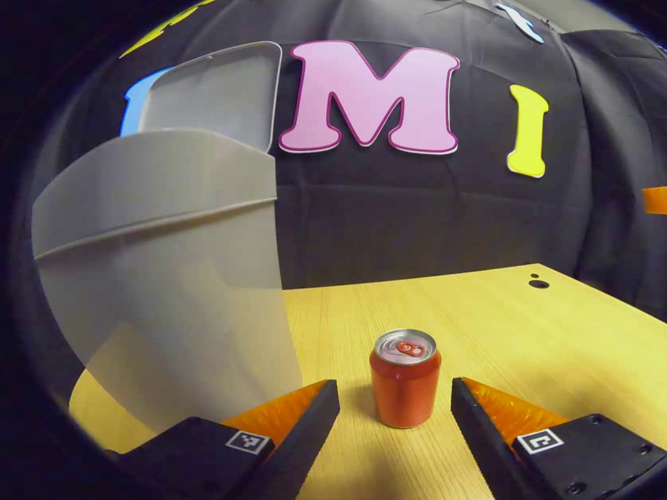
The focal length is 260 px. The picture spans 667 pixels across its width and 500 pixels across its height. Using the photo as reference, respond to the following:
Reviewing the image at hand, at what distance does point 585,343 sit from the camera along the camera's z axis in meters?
0.237

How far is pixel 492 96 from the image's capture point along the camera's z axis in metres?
0.398

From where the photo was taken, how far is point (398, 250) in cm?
54.7

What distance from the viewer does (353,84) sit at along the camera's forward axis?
0.397 m

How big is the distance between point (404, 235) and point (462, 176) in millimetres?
199

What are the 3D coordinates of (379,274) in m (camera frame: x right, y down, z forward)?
(0.104, 0.063, 0.570)

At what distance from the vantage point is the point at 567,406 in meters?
0.145

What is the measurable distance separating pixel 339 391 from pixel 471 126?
60.1 centimetres

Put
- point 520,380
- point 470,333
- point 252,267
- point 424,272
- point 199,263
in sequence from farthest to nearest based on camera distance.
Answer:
point 424,272 → point 470,333 → point 520,380 → point 252,267 → point 199,263

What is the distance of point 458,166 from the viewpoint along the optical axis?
471mm

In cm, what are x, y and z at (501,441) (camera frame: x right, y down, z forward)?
(5.6, 8.1, 5.2)

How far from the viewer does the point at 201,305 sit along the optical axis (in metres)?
0.114

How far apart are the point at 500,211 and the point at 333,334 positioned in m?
0.496

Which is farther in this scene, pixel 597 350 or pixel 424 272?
pixel 424 272

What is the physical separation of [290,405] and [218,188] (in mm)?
132

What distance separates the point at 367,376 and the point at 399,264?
331 mm

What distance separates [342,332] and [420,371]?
23.7 centimetres

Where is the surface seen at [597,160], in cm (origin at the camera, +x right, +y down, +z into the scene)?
(78.2, -35.9, 41.9)

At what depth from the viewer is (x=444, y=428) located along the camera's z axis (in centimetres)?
18.3

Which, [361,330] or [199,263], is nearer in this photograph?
[199,263]

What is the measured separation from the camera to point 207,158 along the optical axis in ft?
0.373

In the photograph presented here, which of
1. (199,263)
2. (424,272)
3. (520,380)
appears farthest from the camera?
(424,272)
